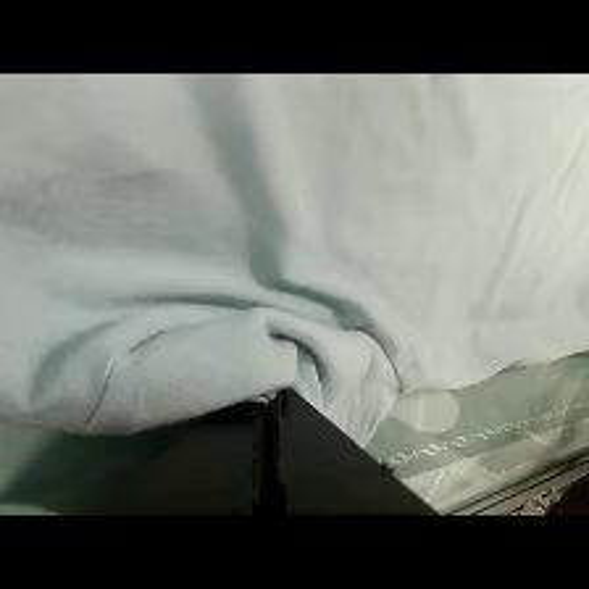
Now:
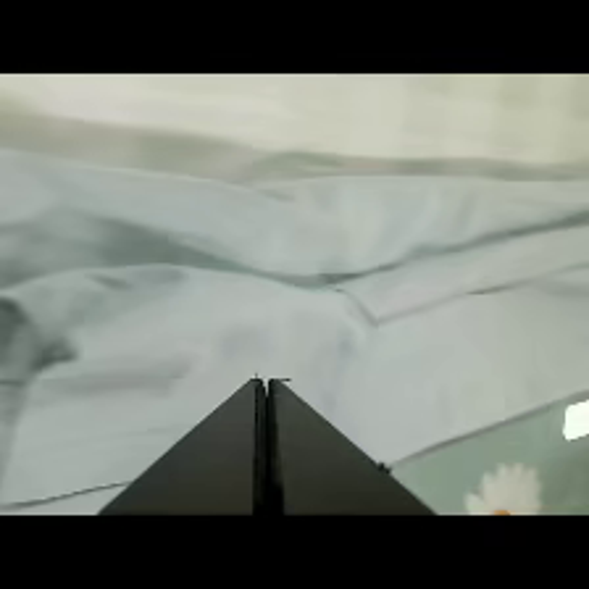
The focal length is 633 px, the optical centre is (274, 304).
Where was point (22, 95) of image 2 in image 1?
out of view
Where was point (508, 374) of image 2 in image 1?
out of view
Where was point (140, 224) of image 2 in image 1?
out of view
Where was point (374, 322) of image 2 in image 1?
out of view
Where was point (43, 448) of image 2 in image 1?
out of view
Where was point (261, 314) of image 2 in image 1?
out of view
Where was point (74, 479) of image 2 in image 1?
out of view
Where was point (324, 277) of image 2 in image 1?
out of view
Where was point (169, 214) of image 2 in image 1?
out of view
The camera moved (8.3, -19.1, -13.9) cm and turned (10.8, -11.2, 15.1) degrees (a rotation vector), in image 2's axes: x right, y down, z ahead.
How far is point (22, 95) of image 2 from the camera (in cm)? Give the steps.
Same point in image 1: out of view, so can't triangulate
Depth by eye: about 25.2 cm
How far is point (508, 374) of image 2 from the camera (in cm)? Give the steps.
Same point in image 1: out of view, so can't triangulate
Depth by eye: about 46.2 cm
